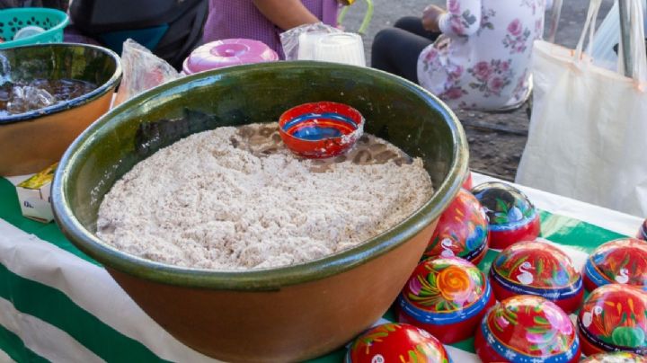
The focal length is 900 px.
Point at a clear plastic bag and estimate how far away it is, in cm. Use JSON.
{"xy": [141, 71], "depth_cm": 167.8}
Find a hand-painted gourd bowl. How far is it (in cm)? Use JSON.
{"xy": [536, 274], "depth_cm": 124.3}
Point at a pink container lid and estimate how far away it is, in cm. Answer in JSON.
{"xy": [227, 55], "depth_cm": 166.9}
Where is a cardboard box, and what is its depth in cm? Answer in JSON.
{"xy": [37, 196], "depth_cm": 145.6}
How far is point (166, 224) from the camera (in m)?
1.239
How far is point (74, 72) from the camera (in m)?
1.680
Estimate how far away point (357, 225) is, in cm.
120.9
